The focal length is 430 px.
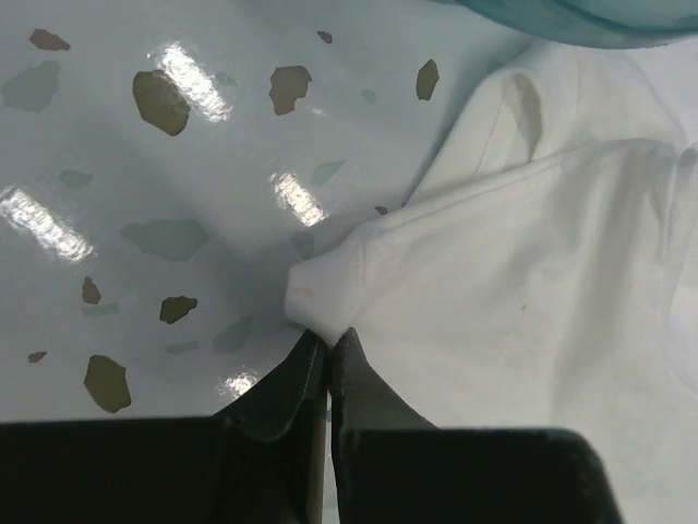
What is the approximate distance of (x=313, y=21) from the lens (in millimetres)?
135

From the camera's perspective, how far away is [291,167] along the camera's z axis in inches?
5.63

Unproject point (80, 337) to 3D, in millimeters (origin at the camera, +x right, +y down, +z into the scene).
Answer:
(-87, 23, 133)

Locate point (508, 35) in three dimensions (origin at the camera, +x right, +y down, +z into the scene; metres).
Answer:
(0.058, -0.087, 0.159)

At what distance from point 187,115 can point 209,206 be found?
29 millimetres

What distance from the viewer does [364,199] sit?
0.154m

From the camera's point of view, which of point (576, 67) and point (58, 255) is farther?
point (576, 67)

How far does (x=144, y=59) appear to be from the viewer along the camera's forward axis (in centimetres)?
12.2

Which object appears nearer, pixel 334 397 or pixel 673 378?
pixel 334 397

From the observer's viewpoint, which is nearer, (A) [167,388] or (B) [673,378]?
(A) [167,388]

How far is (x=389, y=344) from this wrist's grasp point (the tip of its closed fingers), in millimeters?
29

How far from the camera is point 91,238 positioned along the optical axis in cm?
12.8

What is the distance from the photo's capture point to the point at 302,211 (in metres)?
0.147

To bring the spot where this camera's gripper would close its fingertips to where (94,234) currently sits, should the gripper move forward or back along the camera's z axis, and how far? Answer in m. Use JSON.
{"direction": "back", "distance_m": 0.020}

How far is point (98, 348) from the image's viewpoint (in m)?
0.135

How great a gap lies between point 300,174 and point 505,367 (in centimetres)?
12.1

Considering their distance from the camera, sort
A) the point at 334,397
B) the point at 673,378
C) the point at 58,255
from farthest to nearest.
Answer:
1. the point at 673,378
2. the point at 58,255
3. the point at 334,397

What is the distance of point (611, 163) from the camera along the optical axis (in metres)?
0.175

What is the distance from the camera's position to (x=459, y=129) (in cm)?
15.7

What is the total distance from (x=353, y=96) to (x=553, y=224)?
97 millimetres

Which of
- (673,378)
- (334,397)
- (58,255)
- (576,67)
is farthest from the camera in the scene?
(673,378)

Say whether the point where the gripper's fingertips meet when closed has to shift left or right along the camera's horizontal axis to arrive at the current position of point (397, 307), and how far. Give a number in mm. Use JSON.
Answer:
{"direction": "right", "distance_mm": 24}

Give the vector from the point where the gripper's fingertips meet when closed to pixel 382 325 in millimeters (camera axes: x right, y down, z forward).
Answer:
(18, -1, 16)

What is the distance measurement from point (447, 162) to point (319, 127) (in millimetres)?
50

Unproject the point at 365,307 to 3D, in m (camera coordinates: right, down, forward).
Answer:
(0.004, 0.015, 0.158)

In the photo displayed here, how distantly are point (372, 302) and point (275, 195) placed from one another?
5.2 cm
